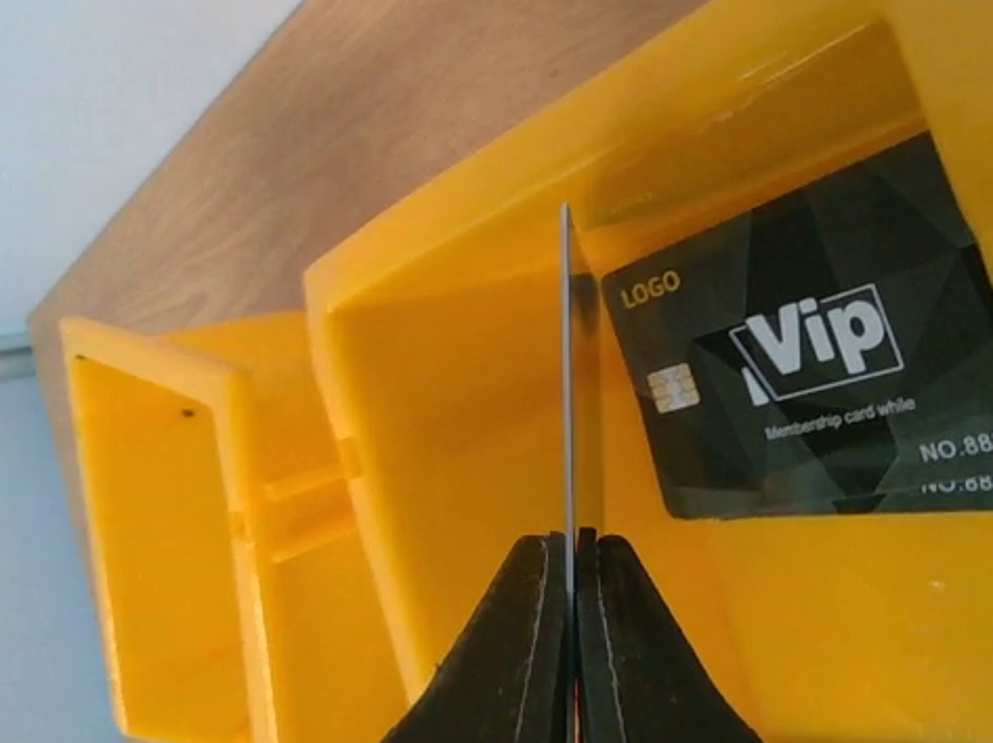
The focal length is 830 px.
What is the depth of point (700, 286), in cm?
15.7
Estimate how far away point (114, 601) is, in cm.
26.1
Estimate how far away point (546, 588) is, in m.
0.077
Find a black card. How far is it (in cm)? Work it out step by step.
Location: (813, 345)
Edges: (772, 202), (865, 514)
Span in pixels = sqrt((865 - 772)^2 + (514 - 202)^2) = 326 px
True span ≈ 5.7 cm
Depth = focal length * true span / span in pixels = 830 * 5.7 / 326 = 14.5 cm
